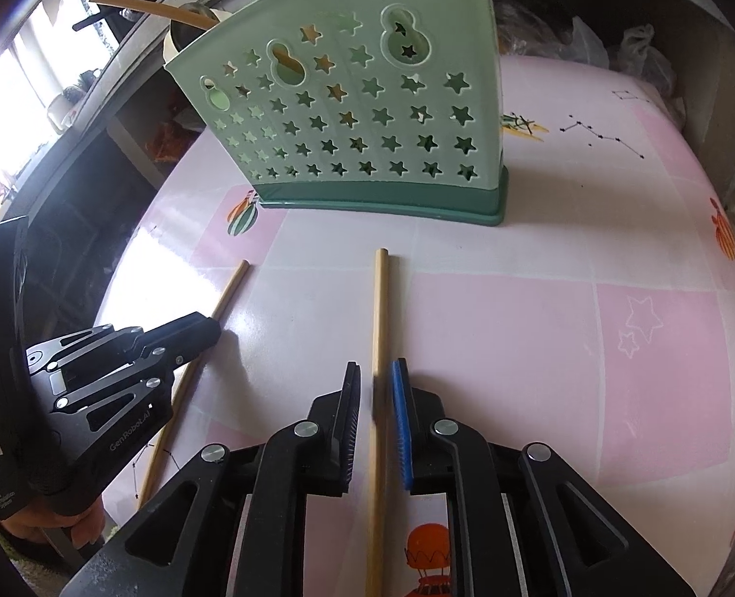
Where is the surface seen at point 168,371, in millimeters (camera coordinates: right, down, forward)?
(-98, 36, 120)

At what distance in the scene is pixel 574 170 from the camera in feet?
0.502

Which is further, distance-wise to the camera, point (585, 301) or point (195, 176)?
point (195, 176)

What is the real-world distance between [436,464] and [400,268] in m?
0.107

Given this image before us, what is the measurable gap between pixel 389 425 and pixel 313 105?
0.155 meters

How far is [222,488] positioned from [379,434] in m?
0.073

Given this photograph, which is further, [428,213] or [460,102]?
[428,213]

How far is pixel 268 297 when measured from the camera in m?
0.176

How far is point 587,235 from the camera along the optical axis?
0.428ft

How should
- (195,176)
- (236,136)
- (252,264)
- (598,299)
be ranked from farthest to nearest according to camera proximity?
(195,176) → (252,264) → (236,136) → (598,299)

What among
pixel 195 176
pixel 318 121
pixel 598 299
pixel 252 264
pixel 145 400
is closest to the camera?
pixel 145 400

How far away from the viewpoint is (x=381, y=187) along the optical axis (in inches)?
6.48

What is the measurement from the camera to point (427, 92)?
3.96 inches

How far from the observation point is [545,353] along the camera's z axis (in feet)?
0.369

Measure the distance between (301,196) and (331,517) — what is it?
196mm

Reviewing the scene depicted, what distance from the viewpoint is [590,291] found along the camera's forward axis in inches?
4.61

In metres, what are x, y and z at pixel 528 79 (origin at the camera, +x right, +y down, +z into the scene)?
(0.171, -0.239, 0.224)

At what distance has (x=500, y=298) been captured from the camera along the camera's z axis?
13.2cm

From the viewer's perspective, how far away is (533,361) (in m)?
0.113

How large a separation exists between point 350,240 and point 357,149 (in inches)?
2.17

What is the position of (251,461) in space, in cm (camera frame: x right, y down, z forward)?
(-3.3, 4.6, 7.1)

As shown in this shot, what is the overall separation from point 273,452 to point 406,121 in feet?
0.454

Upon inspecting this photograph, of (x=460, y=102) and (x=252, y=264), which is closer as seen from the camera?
(x=460, y=102)
